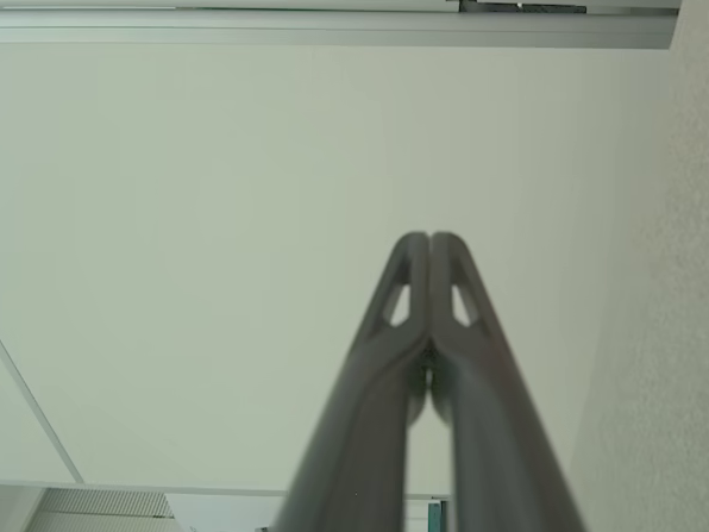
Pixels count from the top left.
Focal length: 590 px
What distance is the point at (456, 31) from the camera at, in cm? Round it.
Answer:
roughly 64 centimetres
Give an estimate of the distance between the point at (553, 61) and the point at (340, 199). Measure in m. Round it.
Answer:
roughly 0.33 metres
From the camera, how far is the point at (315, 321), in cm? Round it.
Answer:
roughly 97 centimetres
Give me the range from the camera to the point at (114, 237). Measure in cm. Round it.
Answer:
roughly 91 centimetres
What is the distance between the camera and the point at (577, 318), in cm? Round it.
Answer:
roughly 91 centimetres
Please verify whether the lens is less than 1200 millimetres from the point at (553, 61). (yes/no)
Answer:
yes
